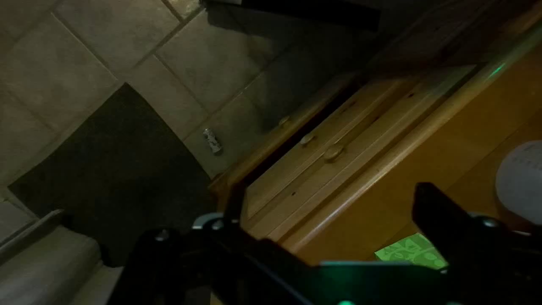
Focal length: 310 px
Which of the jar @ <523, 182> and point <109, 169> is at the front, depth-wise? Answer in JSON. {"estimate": "jar @ <523, 182>"}
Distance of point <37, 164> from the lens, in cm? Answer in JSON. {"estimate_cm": 118.5}
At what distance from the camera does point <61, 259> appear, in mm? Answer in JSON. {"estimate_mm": 1167}
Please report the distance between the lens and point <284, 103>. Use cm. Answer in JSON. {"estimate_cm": 125.1}
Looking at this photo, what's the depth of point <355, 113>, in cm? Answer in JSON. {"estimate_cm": 74.0}
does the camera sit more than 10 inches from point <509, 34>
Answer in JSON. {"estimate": true}
